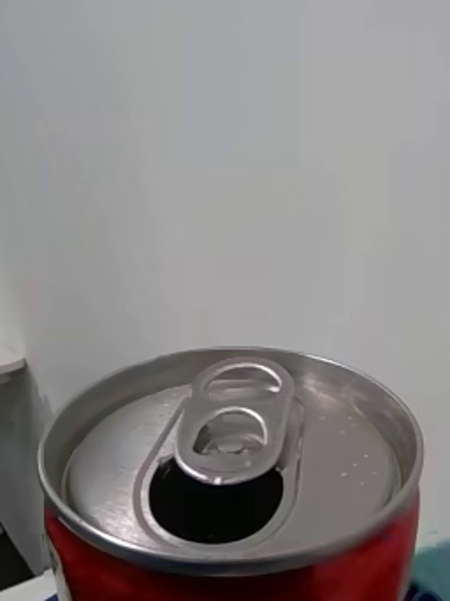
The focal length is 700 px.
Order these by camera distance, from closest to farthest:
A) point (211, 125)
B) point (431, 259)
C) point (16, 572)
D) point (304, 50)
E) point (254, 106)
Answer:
point (431, 259), point (304, 50), point (254, 106), point (211, 125), point (16, 572)

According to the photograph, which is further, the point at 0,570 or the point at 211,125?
the point at 0,570

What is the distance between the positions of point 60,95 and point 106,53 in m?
0.19

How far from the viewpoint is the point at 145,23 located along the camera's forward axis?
0.72 m

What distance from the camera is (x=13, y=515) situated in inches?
94.42

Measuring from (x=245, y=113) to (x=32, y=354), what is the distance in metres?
1.04

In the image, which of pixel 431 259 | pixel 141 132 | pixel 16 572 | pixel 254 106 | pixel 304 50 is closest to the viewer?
pixel 431 259

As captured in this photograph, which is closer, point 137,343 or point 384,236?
point 384,236

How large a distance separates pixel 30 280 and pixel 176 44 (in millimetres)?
793

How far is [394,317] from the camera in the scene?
1.594 ft

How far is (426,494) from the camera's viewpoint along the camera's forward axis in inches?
19.38

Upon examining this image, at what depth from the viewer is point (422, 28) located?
41.8 centimetres

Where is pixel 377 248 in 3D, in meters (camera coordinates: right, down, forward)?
(0.106, -0.036, 0.489)

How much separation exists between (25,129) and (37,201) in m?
0.12

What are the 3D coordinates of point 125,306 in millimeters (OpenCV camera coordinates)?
(-135, 10, 947)

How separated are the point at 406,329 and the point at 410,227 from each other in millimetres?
71

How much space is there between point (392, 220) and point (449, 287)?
62mm

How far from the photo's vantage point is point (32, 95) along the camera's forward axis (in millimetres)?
1095

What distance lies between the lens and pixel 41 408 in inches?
61.45

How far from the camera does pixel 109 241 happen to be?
947 mm

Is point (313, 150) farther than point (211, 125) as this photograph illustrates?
No

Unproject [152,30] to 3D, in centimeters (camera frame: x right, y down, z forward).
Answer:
(-7.2, -26.4, 70.9)

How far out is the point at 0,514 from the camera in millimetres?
2699
